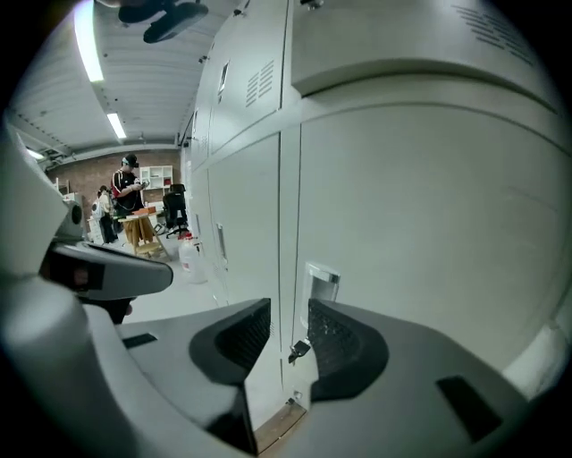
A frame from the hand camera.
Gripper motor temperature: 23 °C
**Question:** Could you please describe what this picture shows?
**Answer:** A gripper with dark-tipped fingers is in front of a row of pale metal lockers, with people standing near a wooden trestle in the background of the room.

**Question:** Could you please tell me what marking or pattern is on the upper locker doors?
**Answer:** They have rows of short, parallel vent slots.

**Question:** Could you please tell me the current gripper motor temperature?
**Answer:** 23 °C

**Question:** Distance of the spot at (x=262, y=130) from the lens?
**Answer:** 15.0 centimeters

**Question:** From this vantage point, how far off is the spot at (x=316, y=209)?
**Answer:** 12.3 centimeters

